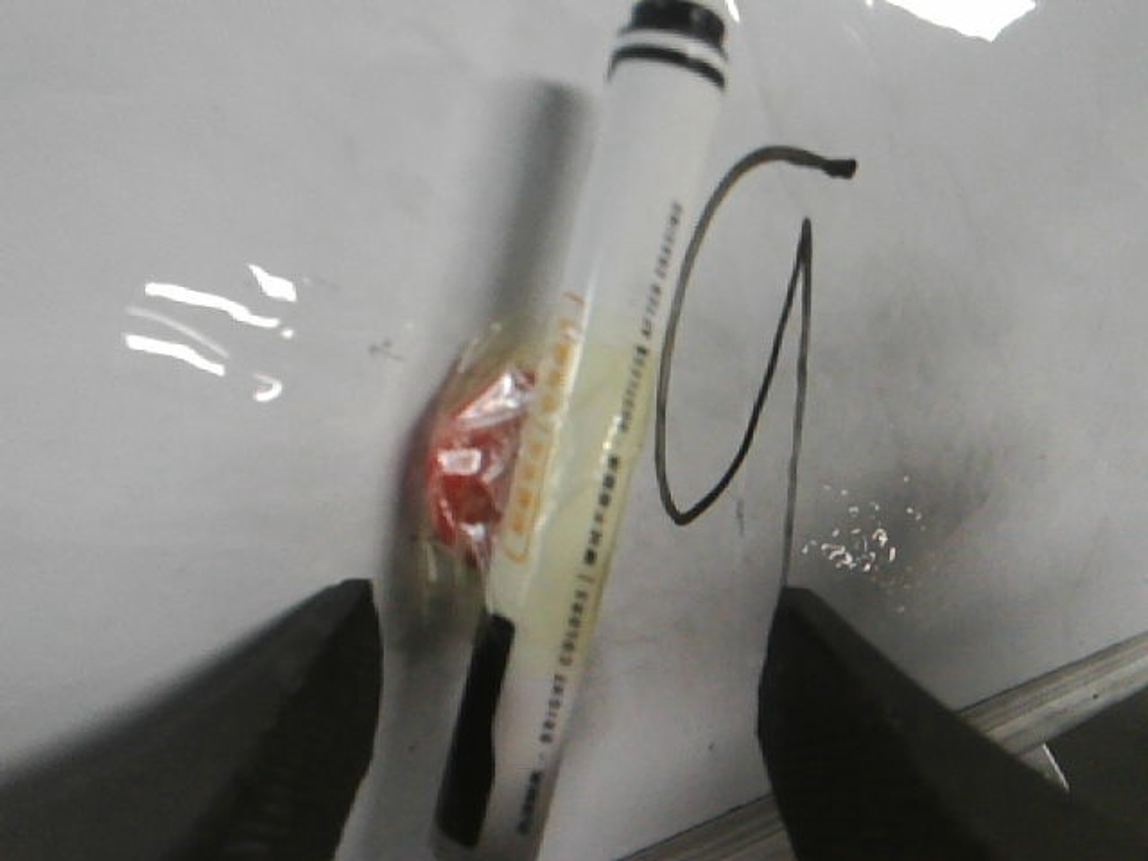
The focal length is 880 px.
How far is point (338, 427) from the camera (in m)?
0.119
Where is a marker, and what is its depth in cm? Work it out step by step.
Pixel: (583, 431)
Endpoints: (526, 420), (640, 447)
Size in pixels = sqrt((640 - 526)**2 + (447 - 420)**2) = 117 px
Real size ~ 1.5 cm
Depth = focal length * real size / size in pixels = 880 * 1.5 / 117 = 11.3 cm
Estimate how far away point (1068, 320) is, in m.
0.243
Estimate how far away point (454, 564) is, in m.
0.134
